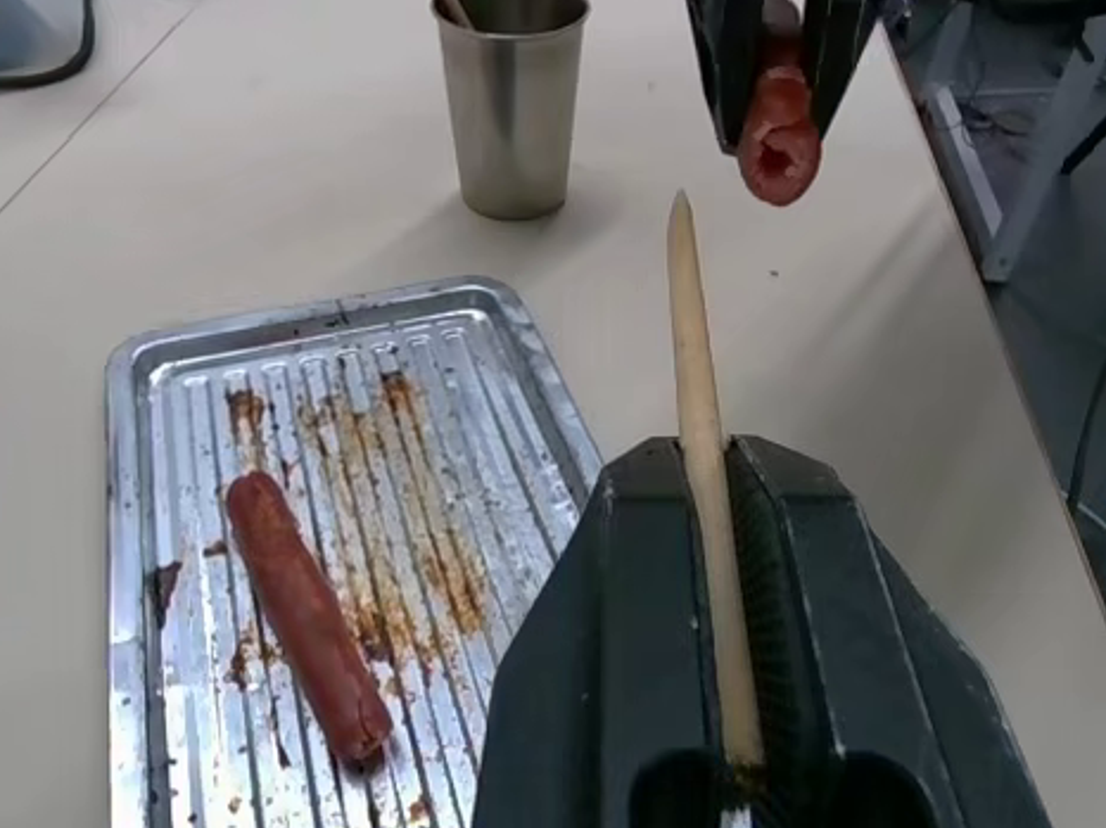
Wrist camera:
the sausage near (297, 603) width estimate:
1.7 cm
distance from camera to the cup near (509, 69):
37.7 cm
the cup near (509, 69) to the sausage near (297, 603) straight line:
23.2 cm
